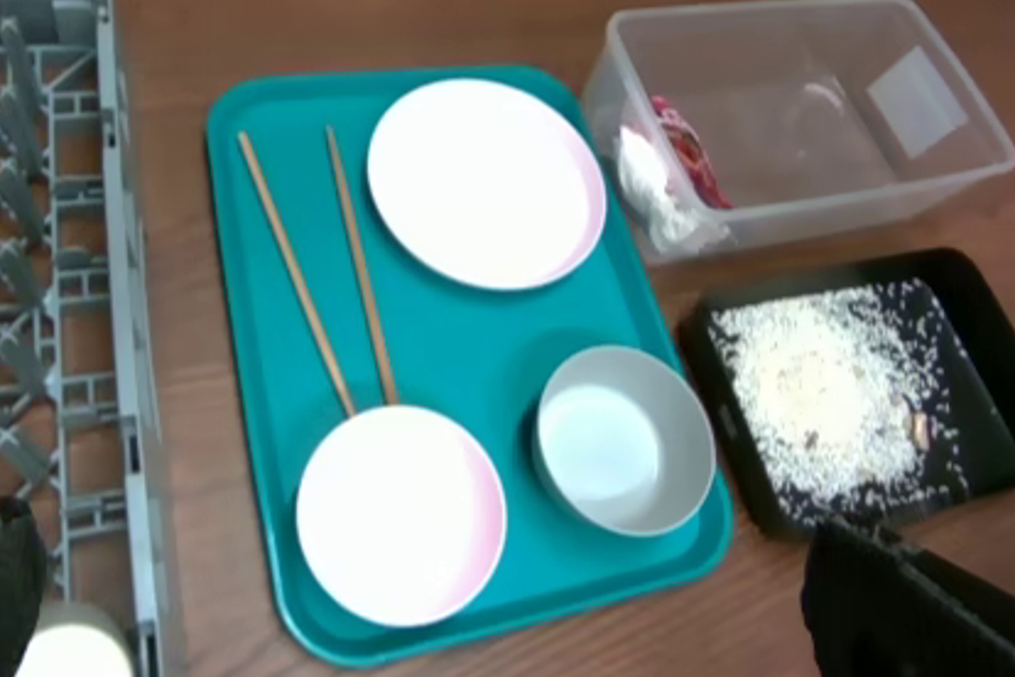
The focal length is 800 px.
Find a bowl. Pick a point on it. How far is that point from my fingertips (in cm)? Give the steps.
Where the fingertips would meet: pixel (418, 541), depth ≈ 9.5 cm
Bowl: pixel (623, 430), depth ≈ 53.9 cm
Forward = object depth - fingertip depth = 53.9 - 9.5 = 44.4 cm
Right of the fingertips ≈ 13.4 cm
Down from the fingertips ≈ 8.2 cm
Total distance = sqrt(forward^2 + right^2 + down^2) = sqrt(44.4^2 + 13.4^2 + 8.2^2) = 47.1 cm
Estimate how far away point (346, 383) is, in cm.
52.0
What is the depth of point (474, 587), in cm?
43.6
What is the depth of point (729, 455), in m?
0.556
